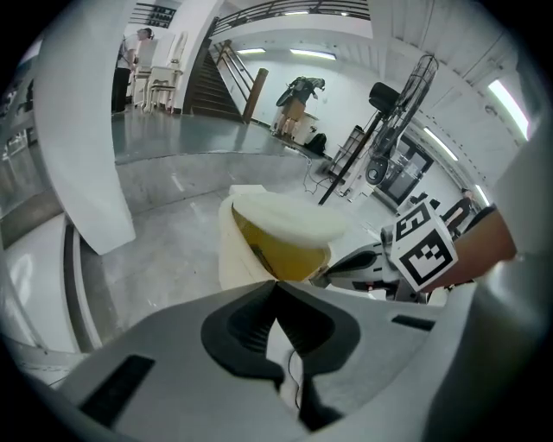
Find the distance between pixel column 188, row 243 and the camera. Round it.
~56 centimetres

Estimate the true distance between pixel column 234, row 121 and pixel column 277, row 161. Round it.
~205 centimetres

Which one is more distant from the lens: pixel column 168, row 255 or pixel column 242, row 176?
Pixel column 242, row 176

Which one is deeper in the image, pixel column 276, row 118 or pixel column 234, row 121?
Pixel column 276, row 118

As seen in the photo, which lies farther from the camera: pixel column 277, row 161 or pixel column 339, row 275?
Pixel column 277, row 161

